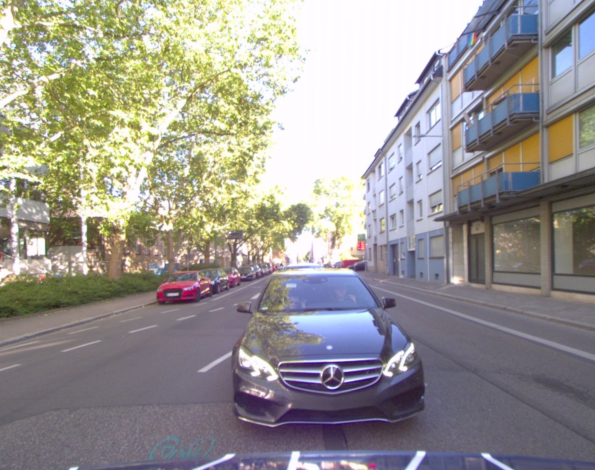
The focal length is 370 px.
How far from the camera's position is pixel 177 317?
1234 centimetres

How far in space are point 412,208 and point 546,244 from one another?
1746cm

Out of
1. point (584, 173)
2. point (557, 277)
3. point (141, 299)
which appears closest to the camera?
point (584, 173)

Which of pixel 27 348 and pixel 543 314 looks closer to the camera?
pixel 27 348

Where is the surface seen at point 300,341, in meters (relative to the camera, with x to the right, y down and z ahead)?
(0.03, 1.05, 3.58)

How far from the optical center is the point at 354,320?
4.49 meters

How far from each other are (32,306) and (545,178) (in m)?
18.0

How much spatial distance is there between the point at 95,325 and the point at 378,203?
3430 centimetres

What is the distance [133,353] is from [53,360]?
57.7 inches

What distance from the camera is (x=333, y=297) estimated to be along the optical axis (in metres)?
4.95

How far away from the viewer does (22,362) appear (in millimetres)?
6907

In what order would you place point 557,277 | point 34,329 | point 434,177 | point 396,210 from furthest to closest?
point 396,210, point 434,177, point 557,277, point 34,329

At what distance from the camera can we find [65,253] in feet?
134

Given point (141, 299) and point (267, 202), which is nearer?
point (141, 299)

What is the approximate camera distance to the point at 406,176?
100ft

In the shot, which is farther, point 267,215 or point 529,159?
point 267,215

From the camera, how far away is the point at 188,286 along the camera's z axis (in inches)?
632

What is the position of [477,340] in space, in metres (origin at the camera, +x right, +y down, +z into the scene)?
(3.79, 2.24, 7.62)

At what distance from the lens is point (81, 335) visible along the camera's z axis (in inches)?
381

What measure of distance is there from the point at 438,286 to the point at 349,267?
36.8 metres

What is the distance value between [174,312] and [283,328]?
35.5ft

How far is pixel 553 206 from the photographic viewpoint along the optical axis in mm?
12936

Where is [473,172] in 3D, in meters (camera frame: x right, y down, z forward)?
(8.79, -3.07, 18.87)
